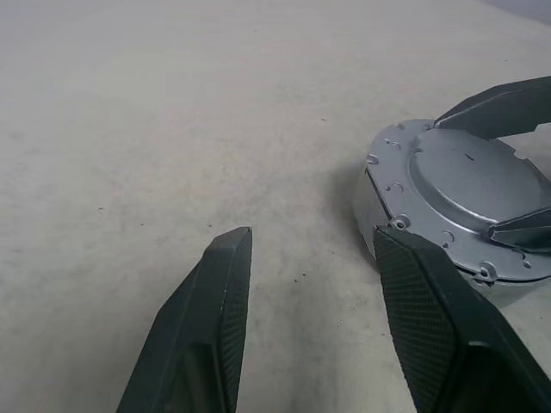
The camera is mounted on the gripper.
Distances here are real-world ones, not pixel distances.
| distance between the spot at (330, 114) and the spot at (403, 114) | 2.0 in |
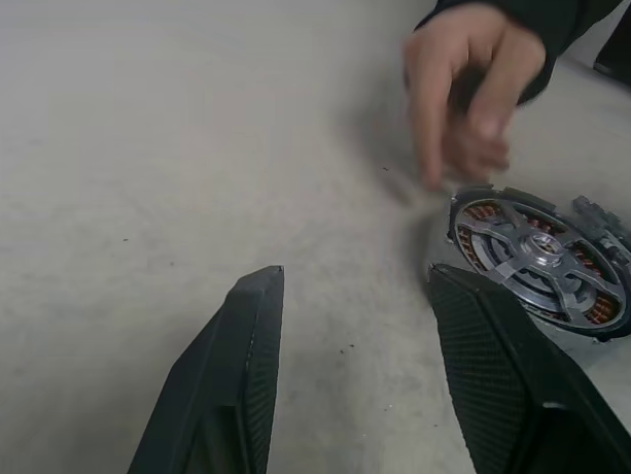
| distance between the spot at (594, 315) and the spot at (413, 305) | 2.7 in |
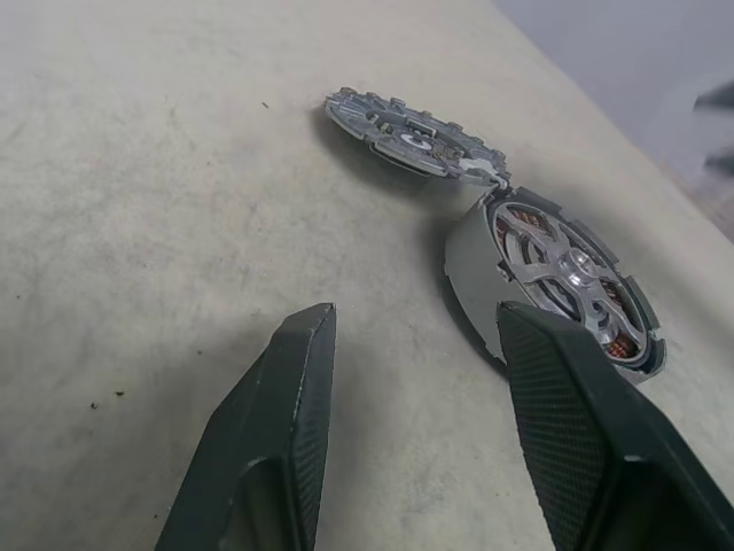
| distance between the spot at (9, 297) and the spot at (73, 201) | 1.1 in |
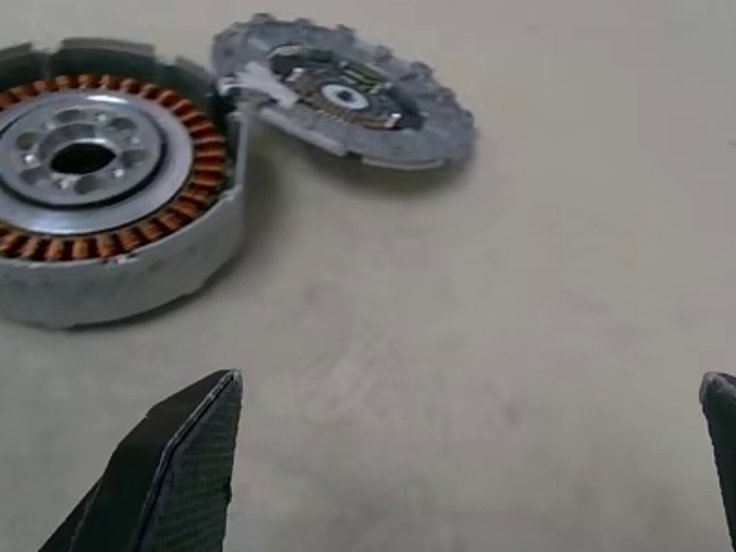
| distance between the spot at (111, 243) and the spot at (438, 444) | 3.7 in |
